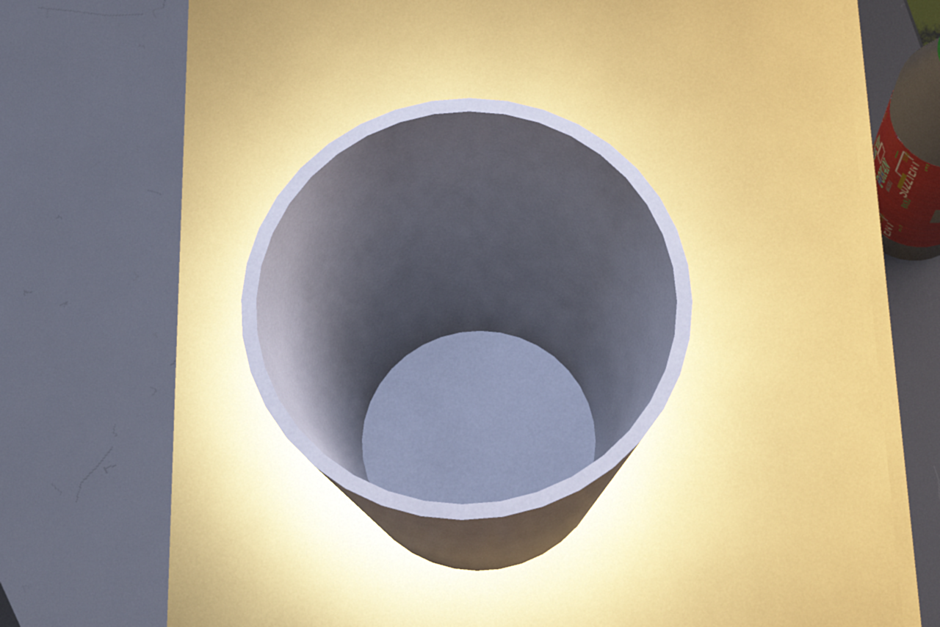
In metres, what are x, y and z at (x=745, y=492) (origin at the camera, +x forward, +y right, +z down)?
(0.472, 0.066, 0.043)

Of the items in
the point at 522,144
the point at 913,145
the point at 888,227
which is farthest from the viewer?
the point at 888,227

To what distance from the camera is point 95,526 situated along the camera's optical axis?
798 millimetres

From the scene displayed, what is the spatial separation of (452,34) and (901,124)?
10.99 inches

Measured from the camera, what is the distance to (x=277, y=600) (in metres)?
0.466

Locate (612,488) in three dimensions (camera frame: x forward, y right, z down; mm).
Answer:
(473, 34, 42)

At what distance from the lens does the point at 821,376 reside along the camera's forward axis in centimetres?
48.2

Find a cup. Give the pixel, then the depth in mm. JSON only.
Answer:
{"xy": [468, 323], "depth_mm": 481}

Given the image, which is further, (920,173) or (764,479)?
(920,173)

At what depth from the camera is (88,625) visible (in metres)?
0.784

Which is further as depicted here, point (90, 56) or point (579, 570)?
point (90, 56)

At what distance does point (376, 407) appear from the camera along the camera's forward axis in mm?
478

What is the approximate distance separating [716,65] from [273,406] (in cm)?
18.5

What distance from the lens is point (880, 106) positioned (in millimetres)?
856

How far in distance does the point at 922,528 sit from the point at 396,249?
0.411 meters

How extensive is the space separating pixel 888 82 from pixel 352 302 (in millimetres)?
475

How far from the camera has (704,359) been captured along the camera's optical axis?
48.4cm

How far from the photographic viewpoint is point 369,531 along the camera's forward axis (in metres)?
0.471
